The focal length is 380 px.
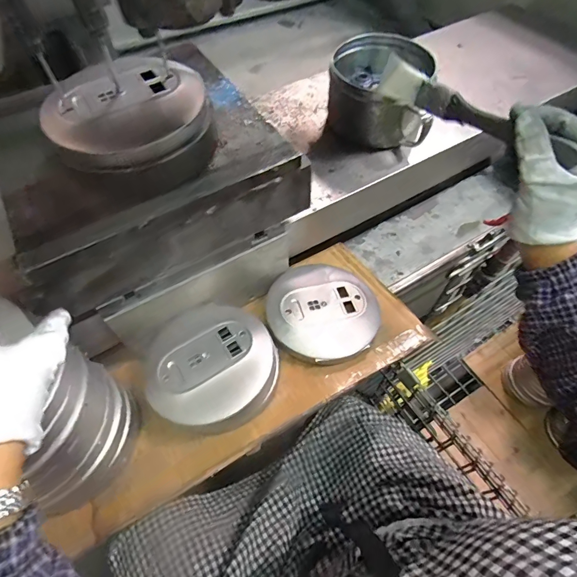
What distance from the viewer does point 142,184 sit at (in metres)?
0.33

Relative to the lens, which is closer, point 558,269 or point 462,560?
point 462,560

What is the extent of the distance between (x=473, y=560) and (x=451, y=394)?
2.925 feet

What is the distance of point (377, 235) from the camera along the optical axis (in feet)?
1.97

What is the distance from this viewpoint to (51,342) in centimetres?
25.7

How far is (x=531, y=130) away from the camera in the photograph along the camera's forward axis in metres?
0.29

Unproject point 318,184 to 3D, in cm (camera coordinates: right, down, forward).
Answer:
(3.8, -13.0, 48.2)

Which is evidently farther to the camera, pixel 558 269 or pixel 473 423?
pixel 473 423

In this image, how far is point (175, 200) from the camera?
333mm

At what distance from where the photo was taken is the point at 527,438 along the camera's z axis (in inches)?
38.37

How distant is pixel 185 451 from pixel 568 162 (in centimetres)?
42.2

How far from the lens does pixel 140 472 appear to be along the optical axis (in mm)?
374

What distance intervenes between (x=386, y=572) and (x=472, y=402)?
2.605 feet

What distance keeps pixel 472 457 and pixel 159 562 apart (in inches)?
20.35

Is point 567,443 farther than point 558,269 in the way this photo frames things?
Yes

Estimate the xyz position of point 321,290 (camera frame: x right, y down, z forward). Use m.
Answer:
(0.040, 0.002, 0.470)

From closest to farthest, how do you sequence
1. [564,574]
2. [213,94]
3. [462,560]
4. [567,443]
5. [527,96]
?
[564,574], [462,560], [567,443], [213,94], [527,96]

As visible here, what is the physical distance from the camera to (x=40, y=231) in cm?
31.2

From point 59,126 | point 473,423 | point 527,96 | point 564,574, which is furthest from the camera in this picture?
point 473,423

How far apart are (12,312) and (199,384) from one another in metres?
0.17

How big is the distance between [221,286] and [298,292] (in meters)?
0.09

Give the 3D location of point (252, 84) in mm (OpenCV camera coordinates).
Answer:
(-78, -448, 842)

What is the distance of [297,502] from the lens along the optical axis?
0.57 m
